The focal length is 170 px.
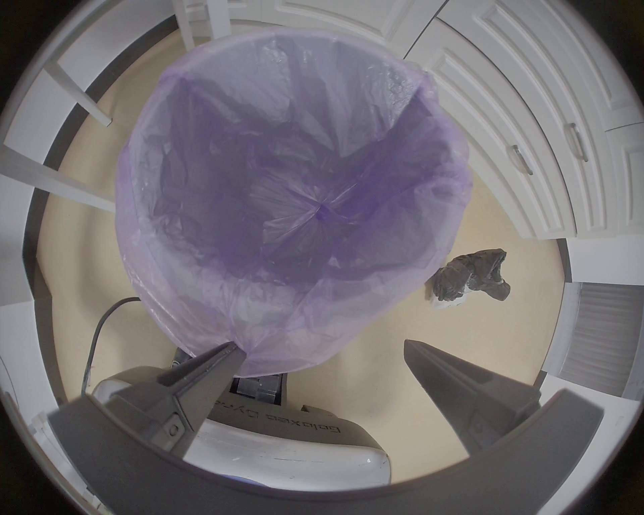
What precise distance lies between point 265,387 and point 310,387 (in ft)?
0.59

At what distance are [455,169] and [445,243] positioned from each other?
0.187 feet

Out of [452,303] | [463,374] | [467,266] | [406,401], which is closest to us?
[463,374]

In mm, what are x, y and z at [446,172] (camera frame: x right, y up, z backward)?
(89, 61, -100)

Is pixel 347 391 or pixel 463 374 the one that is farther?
pixel 347 391

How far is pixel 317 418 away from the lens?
15.1 cm

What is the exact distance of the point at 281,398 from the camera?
0.18 meters

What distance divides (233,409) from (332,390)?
280 mm

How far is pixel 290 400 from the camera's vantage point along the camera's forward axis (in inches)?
12.25

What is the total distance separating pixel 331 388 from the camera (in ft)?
1.07

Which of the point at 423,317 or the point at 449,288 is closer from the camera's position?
the point at 449,288

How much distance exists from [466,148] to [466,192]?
4.1 centimetres

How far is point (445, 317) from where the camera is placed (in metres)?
0.38

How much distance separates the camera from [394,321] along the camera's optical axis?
0.35 meters

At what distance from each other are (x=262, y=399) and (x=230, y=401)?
5.9 cm

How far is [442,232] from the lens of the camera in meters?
0.10

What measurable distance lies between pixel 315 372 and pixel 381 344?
153 millimetres

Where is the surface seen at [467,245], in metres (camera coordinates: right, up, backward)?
(0.412, 0.035, -0.400)

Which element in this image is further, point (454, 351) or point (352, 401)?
point (454, 351)

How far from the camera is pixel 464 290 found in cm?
27.1

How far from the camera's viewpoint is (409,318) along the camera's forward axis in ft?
1.18

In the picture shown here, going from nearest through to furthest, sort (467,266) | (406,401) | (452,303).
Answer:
1. (467,266)
2. (452,303)
3. (406,401)

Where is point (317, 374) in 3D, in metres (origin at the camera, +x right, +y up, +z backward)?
(-0.008, -0.243, -0.323)
